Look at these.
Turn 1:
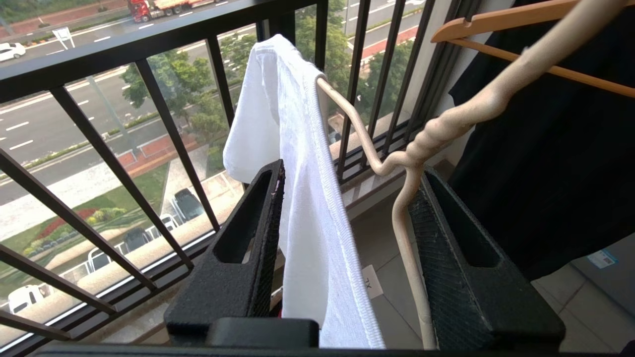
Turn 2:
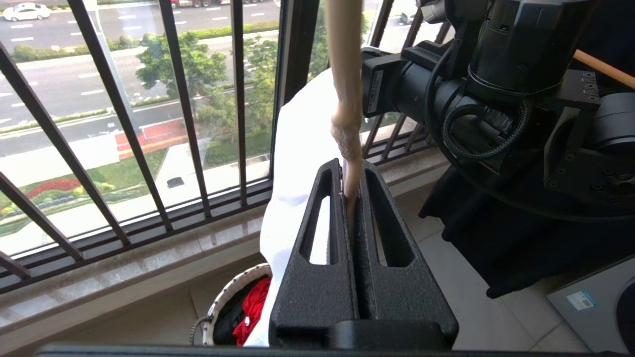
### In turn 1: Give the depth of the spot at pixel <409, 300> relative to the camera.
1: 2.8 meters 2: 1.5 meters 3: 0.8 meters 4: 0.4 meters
2

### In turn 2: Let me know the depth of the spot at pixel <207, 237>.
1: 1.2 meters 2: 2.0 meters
1

